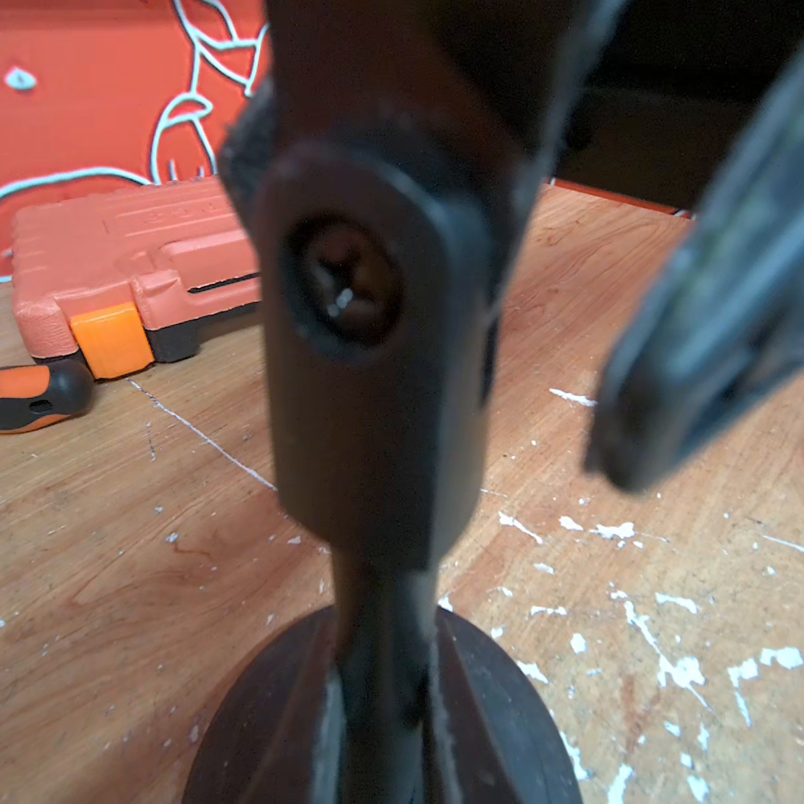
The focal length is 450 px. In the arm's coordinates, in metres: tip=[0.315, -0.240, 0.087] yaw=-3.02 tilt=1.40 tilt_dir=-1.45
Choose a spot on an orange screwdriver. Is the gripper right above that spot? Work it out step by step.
Orange screwdriver: at (19, 397)
Spot straight below the gripper: (385, 772)
Offset right in the picture ≈ -0.189 m
Offset up in the picture ≈ 0.141 m
Picture right, in the arm's axes = (cos(yaw), sin(yaw)) = (cos(-3.02), sin(-3.02)) = (-0.993, -0.121)
Picture up, in the arm's axes = (-sin(yaw), cos(yaw)) = (0.121, -0.993)
Move = offset right × picture right + offset up × picture up = -0.189 × (-0.993, -0.121) + 0.141 × (0.121, -0.993) = (0.205, -0.117) m
Goal = tip + move = (0.315, -0.240) + (0.205, -0.117) = (0.520, -0.357) m
Distance to move = √(0.205² + (-0.117)²) = 0.236 m
Lined up (within 0.02 m)? 0.236 ≥ 0.02, so no
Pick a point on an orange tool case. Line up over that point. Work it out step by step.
Orange tool case: at (135, 266)
Spot straight below the gripper: (385, 772)
Offset right in the picture ≈ -0.153 m
Offset up in the picture ≈ 0.221 m
Picture right, in the arm's axes = (cos(yaw), sin(yaw)) = (cos(-3.02), sin(-3.02)) = (-0.993, -0.121)
Picture up, in the arm's axes = (-sin(yaw), cos(yaw)) = (0.121, -0.993)
Move = offset right × picture right + offset up × picture up = -0.153 × (-0.993, -0.121) + 0.221 × (0.121, -0.993) = (0.179, -0.201) m
Goal = tip + move = (0.315, -0.240) + (0.179, -0.201) = (0.494, -0.441) m
Distance to move = √(0.179² + (-0.201)²) = 0.269 m
Already lined up (within 0.02 m)? 0.269 ≥ 0.02, so no
